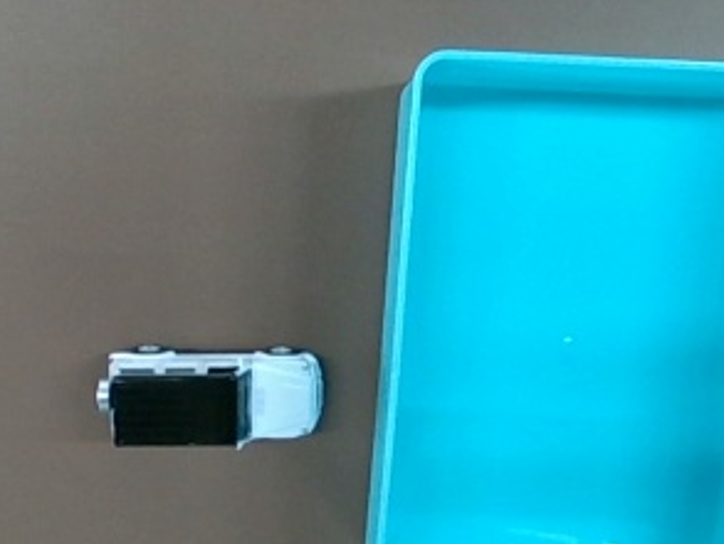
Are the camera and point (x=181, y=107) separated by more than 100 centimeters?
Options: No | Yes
No
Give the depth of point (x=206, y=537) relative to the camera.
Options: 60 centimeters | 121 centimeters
60 centimeters
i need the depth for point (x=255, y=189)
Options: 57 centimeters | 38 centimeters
57 centimeters
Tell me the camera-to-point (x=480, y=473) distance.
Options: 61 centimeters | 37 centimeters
61 centimeters
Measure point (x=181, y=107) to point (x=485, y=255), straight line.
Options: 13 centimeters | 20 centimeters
20 centimeters
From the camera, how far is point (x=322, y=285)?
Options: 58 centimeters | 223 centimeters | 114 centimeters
58 centimeters
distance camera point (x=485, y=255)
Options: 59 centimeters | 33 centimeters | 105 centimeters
59 centimeters
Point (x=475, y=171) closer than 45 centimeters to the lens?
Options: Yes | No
No
